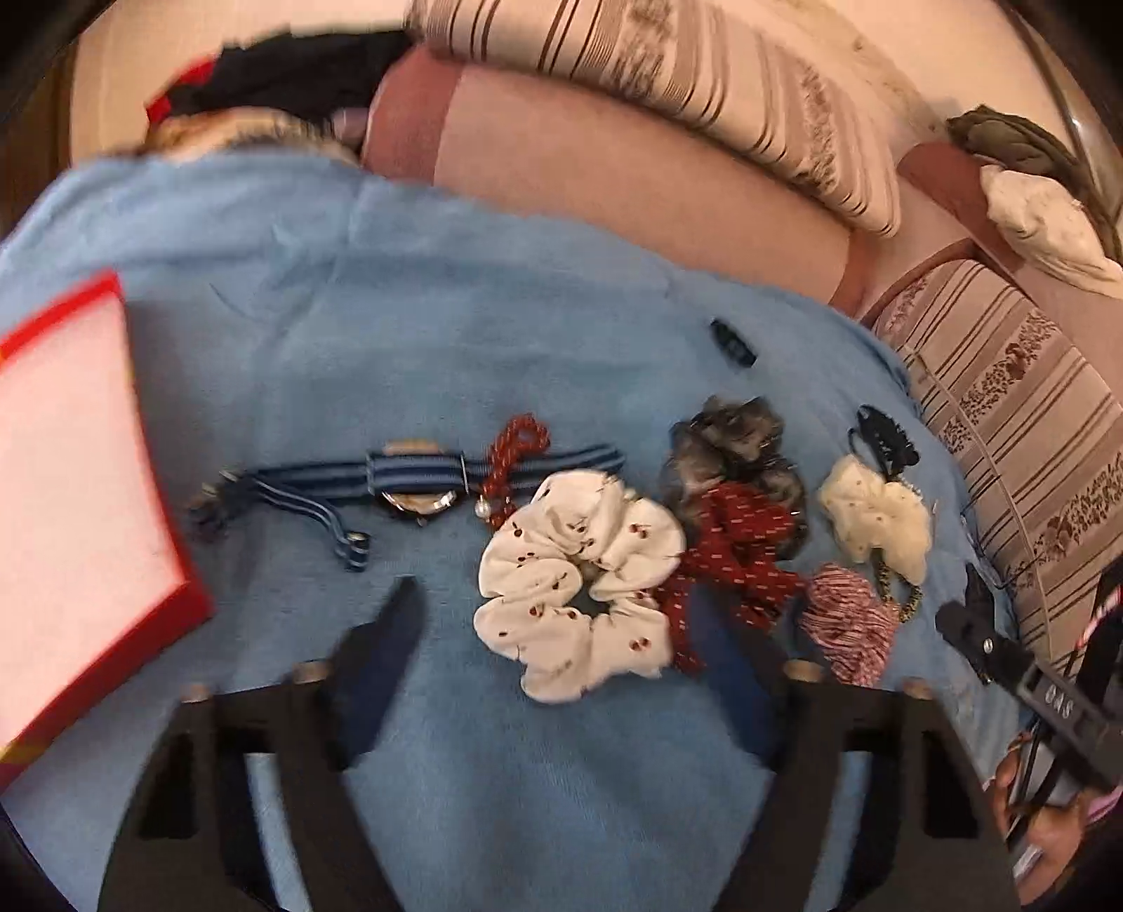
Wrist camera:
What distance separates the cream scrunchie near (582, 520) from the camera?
16.7 centimetres
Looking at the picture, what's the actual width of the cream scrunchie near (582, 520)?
6.7 centimetres
